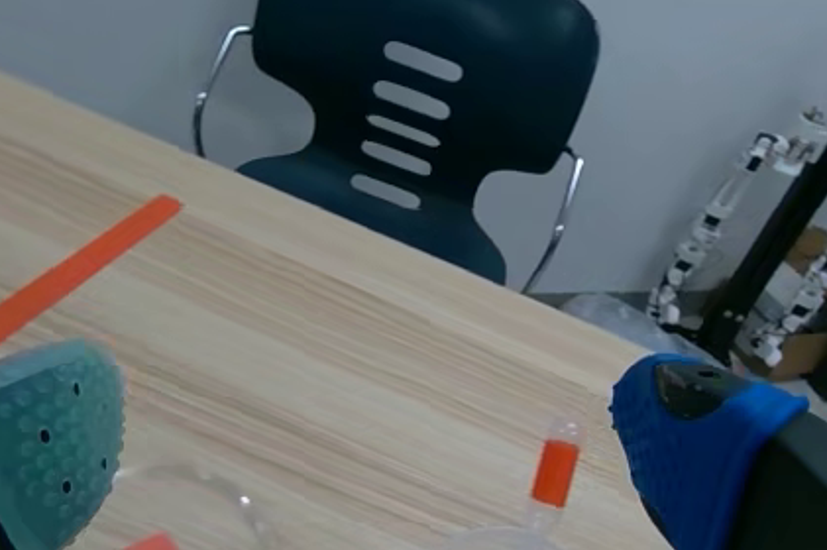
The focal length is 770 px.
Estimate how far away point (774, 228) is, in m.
1.696
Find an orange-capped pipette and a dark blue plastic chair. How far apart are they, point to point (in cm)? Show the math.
Orange-capped pipette: at (552, 478), depth ≈ 25.3 cm
Dark blue plastic chair: at (409, 79), depth ≈ 105.2 cm
Difference across the image ≈ 43.2 cm
Depth difference = 105.2 − 25.3 = 79.9 cm
Total distance = √(difference across the image² + depth difference²) = √(43.2² + 79.9²) = 90.8 cm
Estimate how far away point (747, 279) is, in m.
1.773
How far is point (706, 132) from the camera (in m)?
1.635
